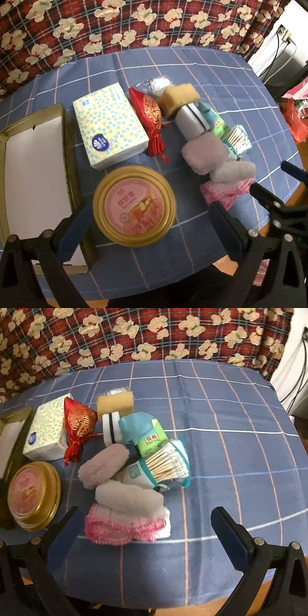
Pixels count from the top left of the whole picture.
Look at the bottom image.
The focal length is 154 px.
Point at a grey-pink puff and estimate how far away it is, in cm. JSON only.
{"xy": [103, 466], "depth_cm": 18.3}
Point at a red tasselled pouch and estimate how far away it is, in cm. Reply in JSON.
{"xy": [79, 424], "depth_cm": 23.9}
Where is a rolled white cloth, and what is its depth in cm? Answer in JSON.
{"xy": [130, 496], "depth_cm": 15.7}
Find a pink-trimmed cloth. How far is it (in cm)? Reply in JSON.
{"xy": [120, 528], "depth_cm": 16.3}
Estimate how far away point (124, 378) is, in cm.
36.0
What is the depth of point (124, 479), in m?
0.198
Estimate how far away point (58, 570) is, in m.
0.169
